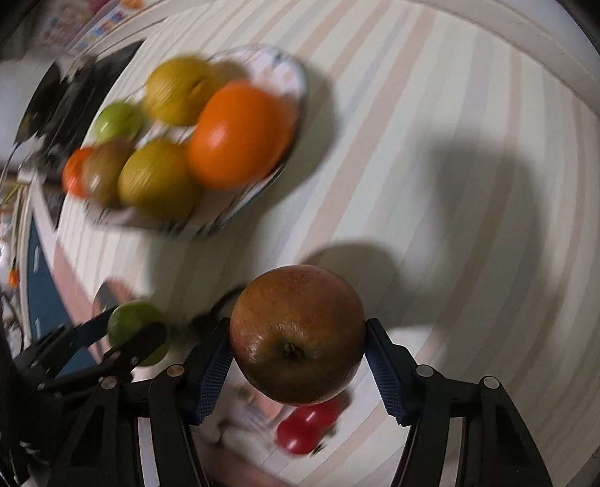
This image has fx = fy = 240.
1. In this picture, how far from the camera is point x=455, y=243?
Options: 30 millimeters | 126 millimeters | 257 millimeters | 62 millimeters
126 millimeters
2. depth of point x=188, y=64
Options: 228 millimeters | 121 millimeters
121 millimeters
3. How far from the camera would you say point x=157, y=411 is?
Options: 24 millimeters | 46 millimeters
46 millimeters
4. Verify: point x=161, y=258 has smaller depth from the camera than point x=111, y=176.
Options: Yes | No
No
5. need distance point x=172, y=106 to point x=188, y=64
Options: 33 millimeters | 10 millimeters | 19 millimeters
33 millimeters
